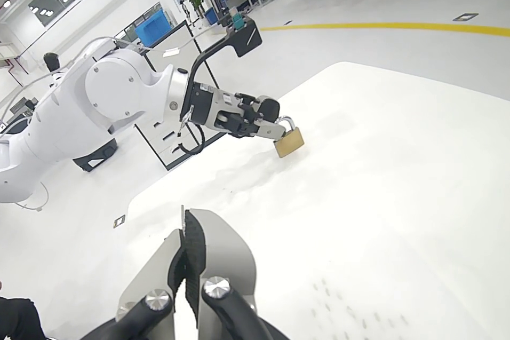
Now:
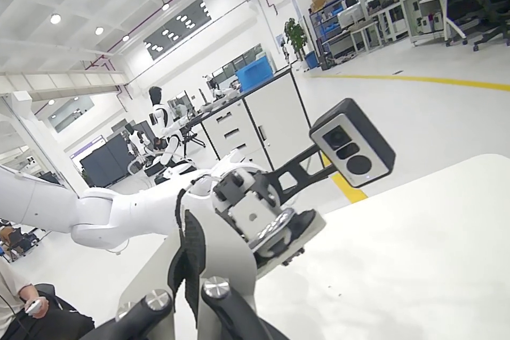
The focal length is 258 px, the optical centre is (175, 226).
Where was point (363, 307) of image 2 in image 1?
[243, 192]
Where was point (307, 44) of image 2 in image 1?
[205, 0]
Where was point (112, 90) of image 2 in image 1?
[2, 65]
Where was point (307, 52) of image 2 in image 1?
[206, 8]
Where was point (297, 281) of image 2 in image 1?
[197, 191]
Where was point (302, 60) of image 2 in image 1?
[203, 18]
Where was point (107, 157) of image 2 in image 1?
hidden
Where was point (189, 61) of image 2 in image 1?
[84, 25]
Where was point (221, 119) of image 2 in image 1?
hidden
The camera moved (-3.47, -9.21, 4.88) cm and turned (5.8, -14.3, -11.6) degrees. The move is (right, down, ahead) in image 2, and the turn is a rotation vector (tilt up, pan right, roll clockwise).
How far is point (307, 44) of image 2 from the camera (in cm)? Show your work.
Match in image 1: (205, 0)
Lens distortion: too large to triangulate
Depth ≈ 519.7 cm
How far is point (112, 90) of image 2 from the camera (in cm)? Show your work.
Match in image 1: (2, 65)
Lens distortion: too large to triangulate
Depth ≈ 593.2 cm
